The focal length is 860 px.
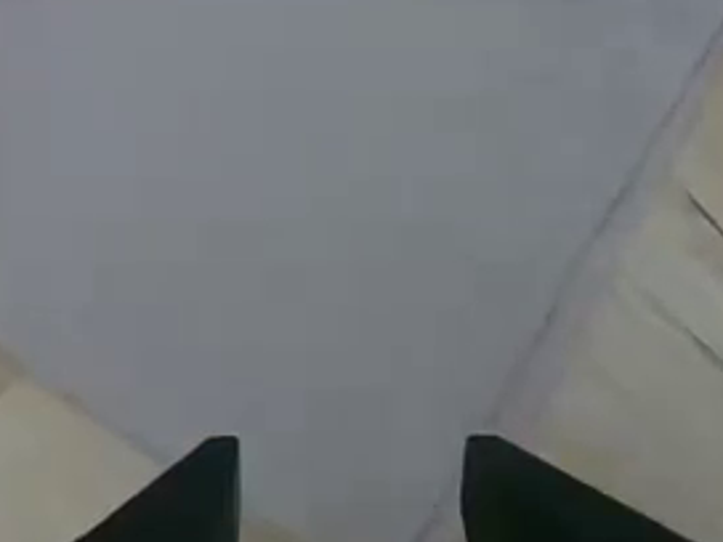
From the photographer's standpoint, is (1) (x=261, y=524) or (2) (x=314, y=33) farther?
(2) (x=314, y=33)

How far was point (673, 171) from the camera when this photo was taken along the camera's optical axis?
0.156 metres

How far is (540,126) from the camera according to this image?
0.518 feet

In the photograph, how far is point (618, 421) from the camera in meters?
0.145

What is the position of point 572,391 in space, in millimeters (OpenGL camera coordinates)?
(34, -20, -146)

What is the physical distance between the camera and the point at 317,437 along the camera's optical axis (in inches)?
5.63

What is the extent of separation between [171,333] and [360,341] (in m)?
0.033

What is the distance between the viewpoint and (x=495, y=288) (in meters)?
0.150

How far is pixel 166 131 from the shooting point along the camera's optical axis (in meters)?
0.156

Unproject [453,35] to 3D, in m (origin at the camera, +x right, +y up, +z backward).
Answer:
(0.016, 0.043, -0.162)

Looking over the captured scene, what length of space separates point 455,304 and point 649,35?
6.1cm

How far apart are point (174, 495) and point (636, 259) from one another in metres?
0.098

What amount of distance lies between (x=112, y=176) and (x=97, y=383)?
0.038 metres

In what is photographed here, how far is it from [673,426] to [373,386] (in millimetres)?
49

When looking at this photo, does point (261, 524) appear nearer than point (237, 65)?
Yes

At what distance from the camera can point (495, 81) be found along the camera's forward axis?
160 mm

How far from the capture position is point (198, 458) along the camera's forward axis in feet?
0.310

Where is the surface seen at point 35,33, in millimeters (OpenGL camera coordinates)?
(-62, 45, -161)

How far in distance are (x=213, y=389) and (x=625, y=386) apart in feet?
0.225

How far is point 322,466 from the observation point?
14.2cm
